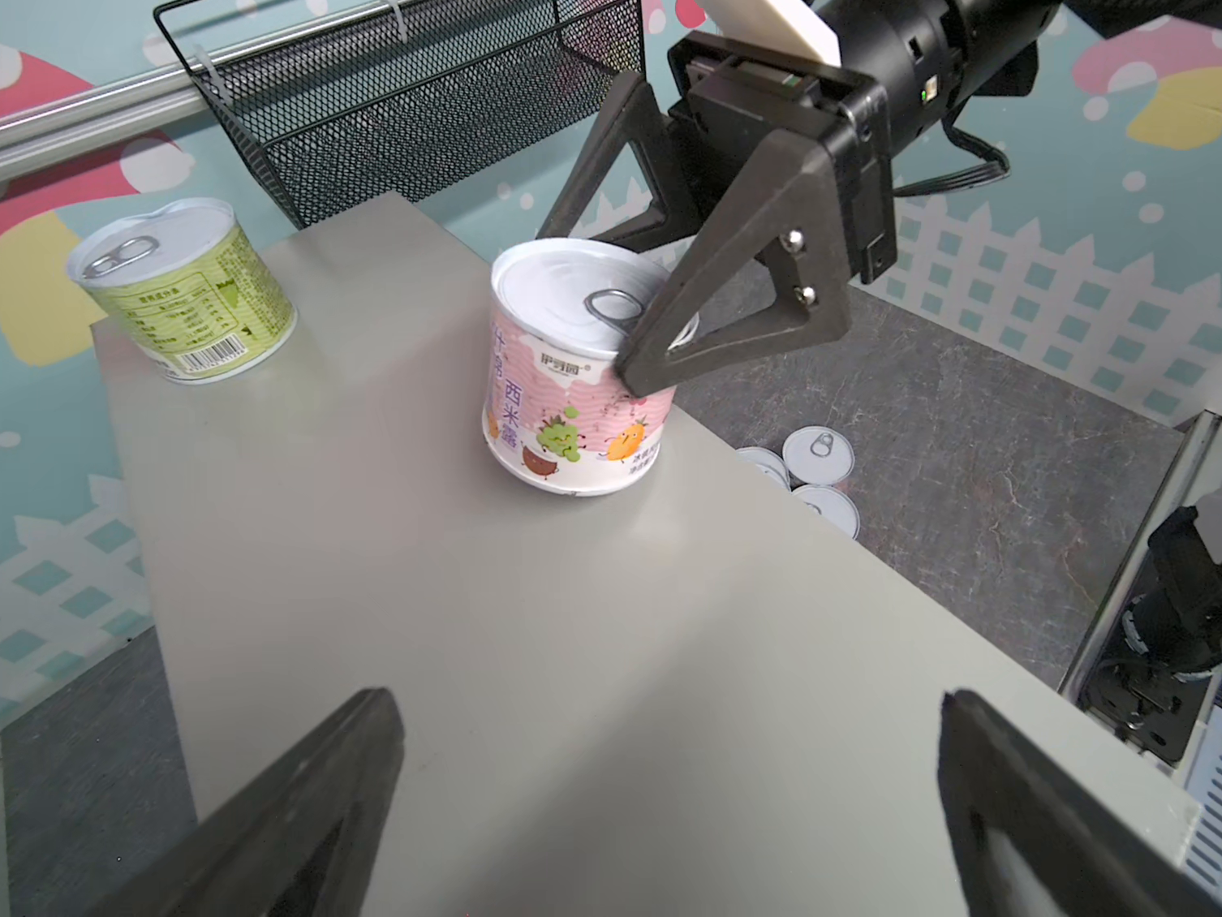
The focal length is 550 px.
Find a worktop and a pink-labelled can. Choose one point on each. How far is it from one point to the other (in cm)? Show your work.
Worktop: at (547, 660), depth ~ 18.5 cm
Pink-labelled can: at (577, 382), depth ~ 17.6 cm
Difference across the image ~ 8.8 cm
Depth difference = 18.5 - 17.6 = 0.9 cm
Straight-line distance = sqrt(difference across the image**2 + depth difference**2) = sqrt(8.8**2 + 0.9**2) = 8.8 cm
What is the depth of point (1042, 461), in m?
0.63
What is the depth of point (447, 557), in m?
0.21
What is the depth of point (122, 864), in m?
0.46
